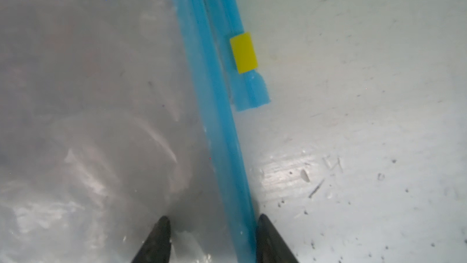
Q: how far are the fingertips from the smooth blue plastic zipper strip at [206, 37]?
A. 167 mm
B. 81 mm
B
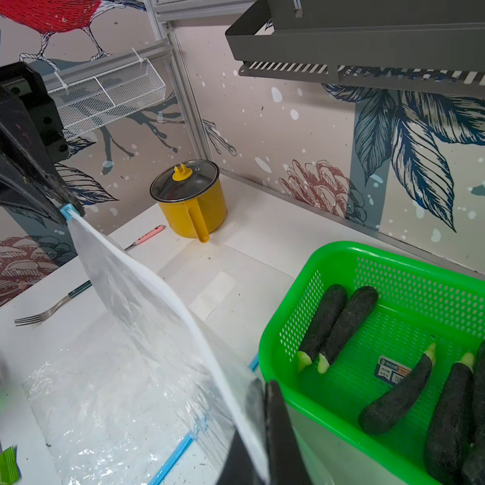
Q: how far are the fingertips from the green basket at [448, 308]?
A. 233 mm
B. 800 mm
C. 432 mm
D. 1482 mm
C
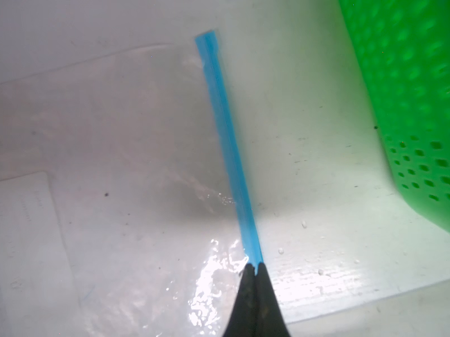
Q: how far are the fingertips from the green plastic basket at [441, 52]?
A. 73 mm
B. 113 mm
B
